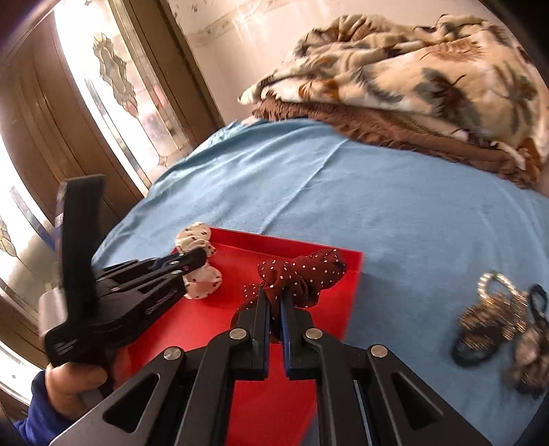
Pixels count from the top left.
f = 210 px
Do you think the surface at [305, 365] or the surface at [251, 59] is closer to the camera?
the surface at [305, 365]
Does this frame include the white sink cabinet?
no
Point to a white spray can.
not in frame
